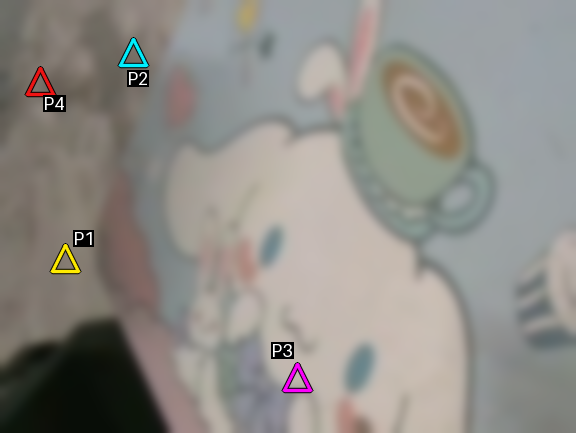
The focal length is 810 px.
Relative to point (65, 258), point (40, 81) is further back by 0.088 metres.
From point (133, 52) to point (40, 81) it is 0.133 metres.
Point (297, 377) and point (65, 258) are 0.322 metres apart.
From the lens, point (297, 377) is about 0.143 metres away.
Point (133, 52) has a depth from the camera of 0.421 metres.
